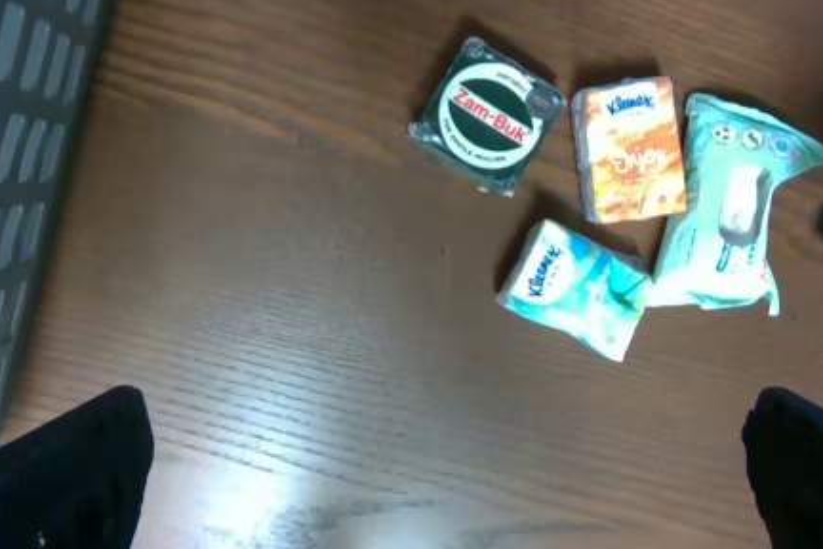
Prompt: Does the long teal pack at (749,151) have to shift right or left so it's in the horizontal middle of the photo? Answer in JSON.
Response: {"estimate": "left"}

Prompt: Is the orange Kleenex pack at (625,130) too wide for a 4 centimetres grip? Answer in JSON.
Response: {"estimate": true}

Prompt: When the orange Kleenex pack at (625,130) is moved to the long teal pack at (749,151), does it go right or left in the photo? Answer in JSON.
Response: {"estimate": "right"}

